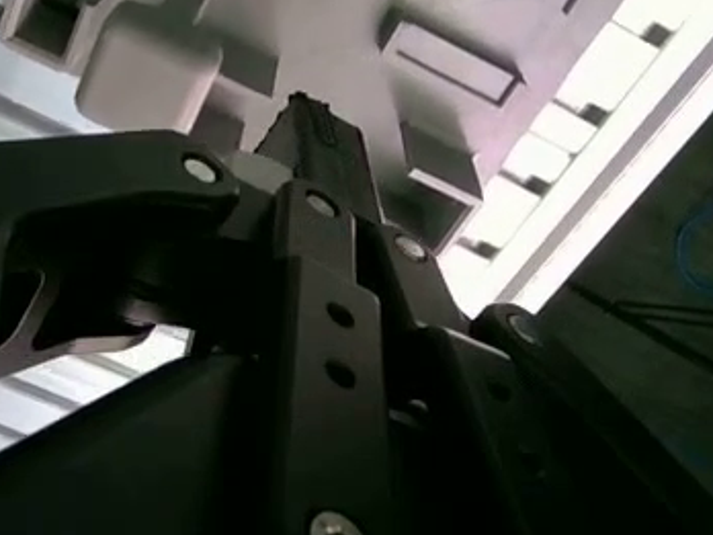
Looking at this photo, what's the depth of the spot at <666, 294>?
[1] 1396 millimeters
[2] 2213 millimeters
[3] 881 millimeters
[4] 556 millimeters
[1]
Looking at this photo, what's the depth of the spot at <666, 117>?
[1] 163 millimeters
[2] 357 millimeters
[3] 782 millimeters
[2]
Looking at this photo, what's the depth of the spot at <78, 126>?
[1] 347 millimeters
[2] 107 millimeters
[3] 192 millimeters
[1]
Looking at this photo, what's the depth of the spot at <365, 113>?
[1] 341 millimeters
[2] 121 millimeters
[3] 203 millimeters
[4] 574 millimeters
[1]
Looking at this photo, what's the depth of the spot at <607, 253>?
[1] 319 millimeters
[2] 1345 millimeters
[3] 655 millimeters
[4] 155 millimeters
[2]
Looking at this photo, what's the depth of the spot at <3, 214>?
[1] 56 millimeters
[2] 36 millimeters
[3] 133 millimeters
[4] 86 millimeters
[4]
